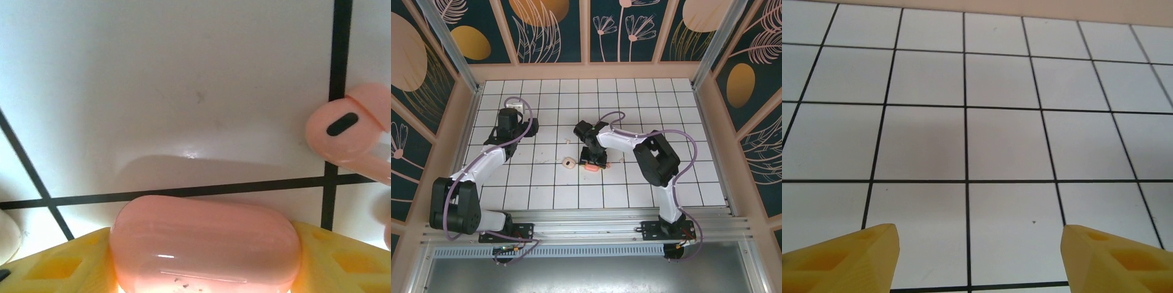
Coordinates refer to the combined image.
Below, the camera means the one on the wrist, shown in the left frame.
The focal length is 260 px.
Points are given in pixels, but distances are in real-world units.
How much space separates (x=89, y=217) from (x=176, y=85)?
0.209 ft

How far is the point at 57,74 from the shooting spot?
0.072 m

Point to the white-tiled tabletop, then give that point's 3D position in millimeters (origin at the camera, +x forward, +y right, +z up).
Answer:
(185,72), at (68, -3, 20)

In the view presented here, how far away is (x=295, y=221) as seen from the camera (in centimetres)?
8.9

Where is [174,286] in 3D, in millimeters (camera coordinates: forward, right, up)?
(78, -6, -43)

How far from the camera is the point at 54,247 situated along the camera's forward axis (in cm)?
7.6

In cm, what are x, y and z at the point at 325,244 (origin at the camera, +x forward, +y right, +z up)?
(7.3, 3.7, -2.8)

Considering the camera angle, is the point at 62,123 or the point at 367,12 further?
the point at 62,123

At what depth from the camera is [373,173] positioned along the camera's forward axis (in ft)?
0.230

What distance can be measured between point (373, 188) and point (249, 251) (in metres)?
0.044

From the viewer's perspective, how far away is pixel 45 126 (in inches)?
3.20

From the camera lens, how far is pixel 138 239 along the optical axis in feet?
0.247

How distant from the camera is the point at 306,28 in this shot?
0.197 ft

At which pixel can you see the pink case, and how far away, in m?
[204, 245], 0.074 m

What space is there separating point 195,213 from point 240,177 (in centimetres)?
1.8

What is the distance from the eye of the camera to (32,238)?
0.360 feet
